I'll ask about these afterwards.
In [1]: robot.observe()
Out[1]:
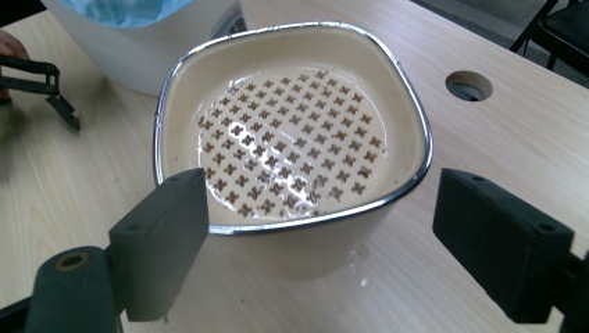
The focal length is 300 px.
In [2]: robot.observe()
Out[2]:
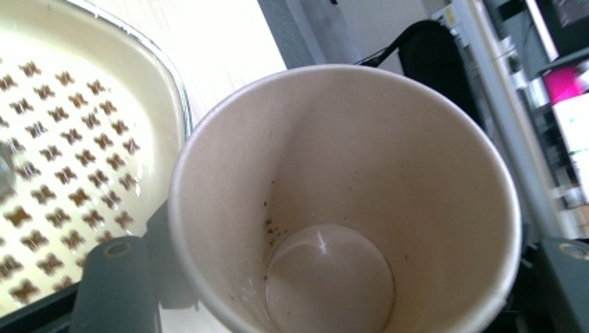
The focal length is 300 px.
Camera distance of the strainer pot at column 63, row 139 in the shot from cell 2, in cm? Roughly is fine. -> 13
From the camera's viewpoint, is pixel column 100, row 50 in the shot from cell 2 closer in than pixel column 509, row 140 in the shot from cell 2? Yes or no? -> Yes.
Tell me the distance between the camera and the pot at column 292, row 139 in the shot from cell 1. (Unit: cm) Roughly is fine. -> 19
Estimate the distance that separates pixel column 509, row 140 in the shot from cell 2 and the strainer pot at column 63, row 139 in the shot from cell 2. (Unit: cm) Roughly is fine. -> 145
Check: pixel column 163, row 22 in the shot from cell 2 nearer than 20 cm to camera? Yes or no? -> No.
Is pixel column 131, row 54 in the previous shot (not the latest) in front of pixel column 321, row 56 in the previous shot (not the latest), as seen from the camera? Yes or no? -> No.
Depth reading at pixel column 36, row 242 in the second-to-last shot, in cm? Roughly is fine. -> 27
